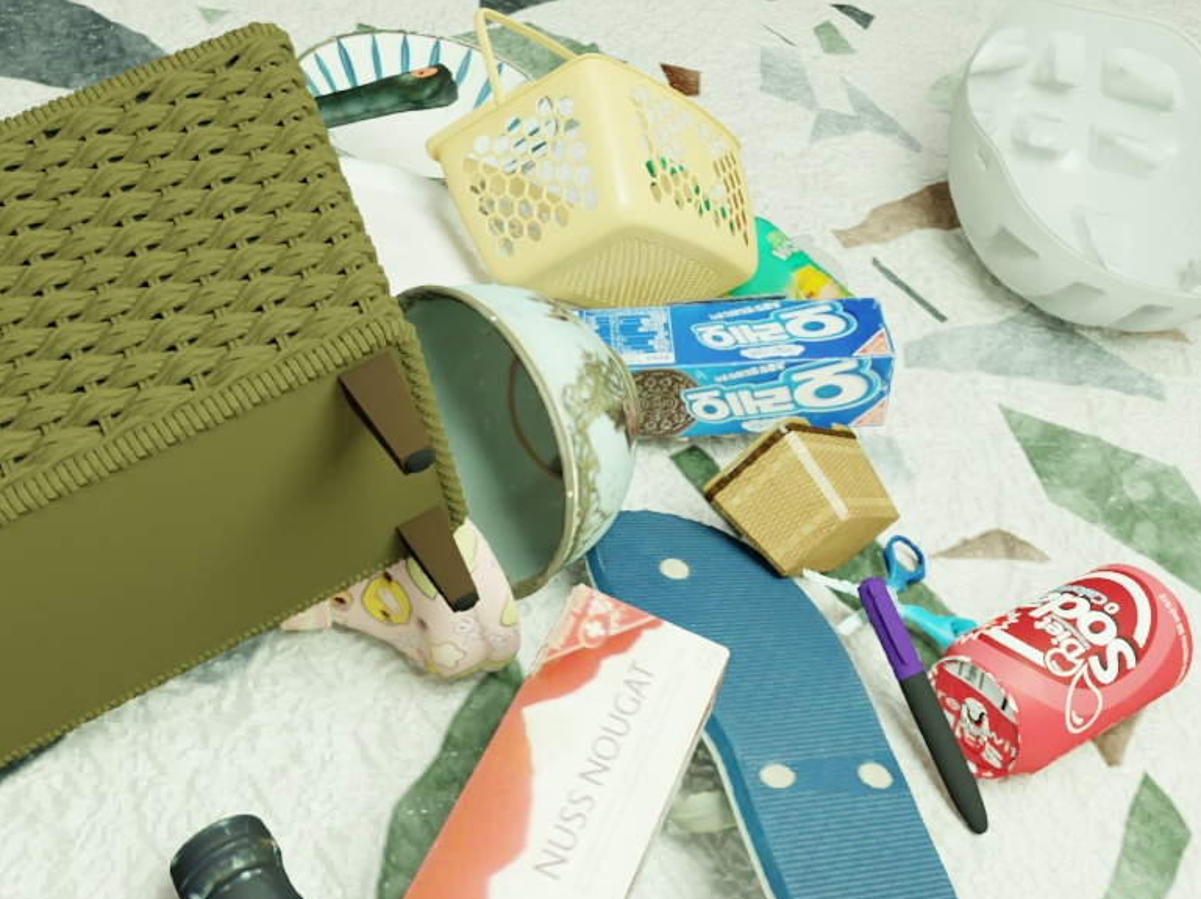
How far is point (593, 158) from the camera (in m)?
0.793
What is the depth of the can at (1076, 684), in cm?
74.0
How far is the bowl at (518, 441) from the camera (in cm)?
72.3
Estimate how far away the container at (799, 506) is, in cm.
77.0
